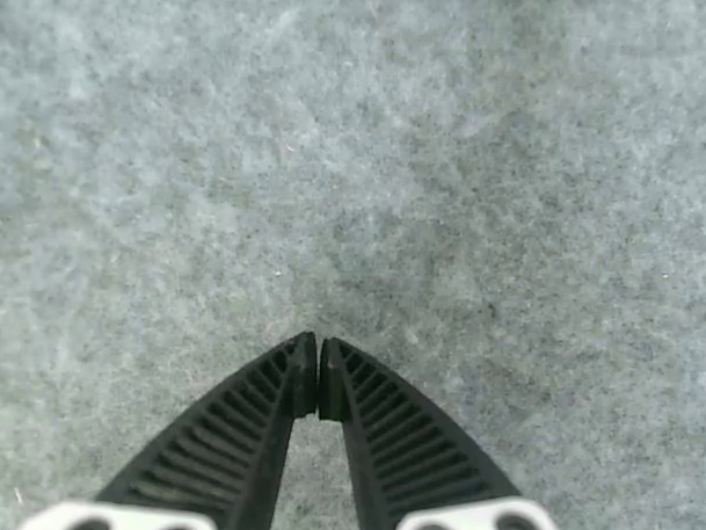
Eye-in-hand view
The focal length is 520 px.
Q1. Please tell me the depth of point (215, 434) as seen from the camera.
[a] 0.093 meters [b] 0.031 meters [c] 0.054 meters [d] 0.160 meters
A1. a

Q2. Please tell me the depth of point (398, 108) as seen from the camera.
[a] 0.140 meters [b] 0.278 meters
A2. a

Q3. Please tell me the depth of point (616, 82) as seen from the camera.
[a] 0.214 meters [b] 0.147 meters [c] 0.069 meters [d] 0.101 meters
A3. b

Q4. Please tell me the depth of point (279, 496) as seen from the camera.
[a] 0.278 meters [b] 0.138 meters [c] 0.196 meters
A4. b

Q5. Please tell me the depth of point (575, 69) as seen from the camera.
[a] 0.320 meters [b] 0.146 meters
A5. b

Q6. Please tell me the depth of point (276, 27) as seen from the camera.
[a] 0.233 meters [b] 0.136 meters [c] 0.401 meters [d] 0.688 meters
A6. b

